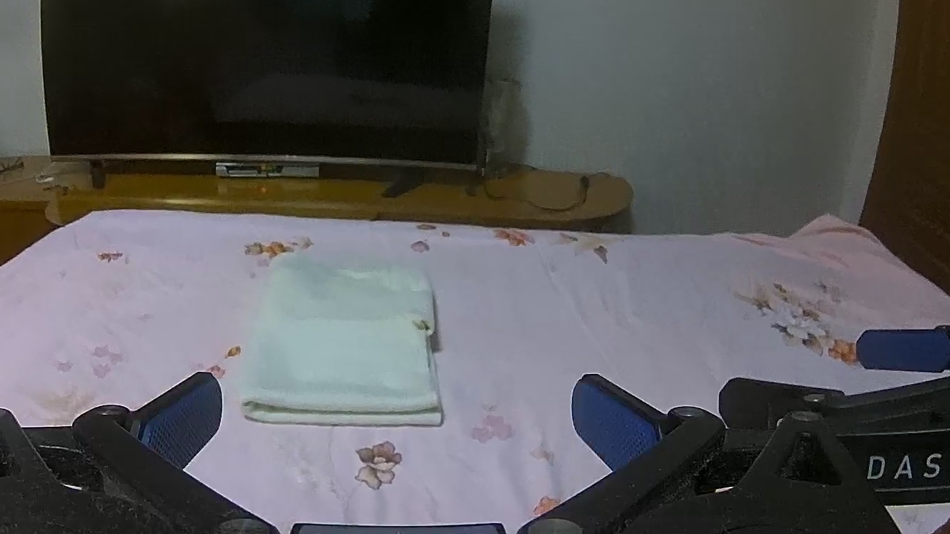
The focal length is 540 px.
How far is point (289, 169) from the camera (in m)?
1.36
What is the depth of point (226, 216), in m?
0.90
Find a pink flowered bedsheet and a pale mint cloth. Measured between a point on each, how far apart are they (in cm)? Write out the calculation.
Pink flowered bedsheet: at (614, 314), depth: about 70.3 cm
Pale mint cloth: at (346, 342), depth: about 60.3 cm
Gap across the image: about 35.8 cm
Depth gap = 70.3 - 60.3 = 10.0 cm
Distance = sqrt(gap across the image^2 + depth gap^2) = sqrt(35.8^2 + 10.0^2) = 37.2 cm
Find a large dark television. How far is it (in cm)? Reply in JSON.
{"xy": [271, 31], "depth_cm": 119.1}
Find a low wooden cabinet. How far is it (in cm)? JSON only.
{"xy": [285, 192], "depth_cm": 129.1}
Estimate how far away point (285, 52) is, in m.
1.22
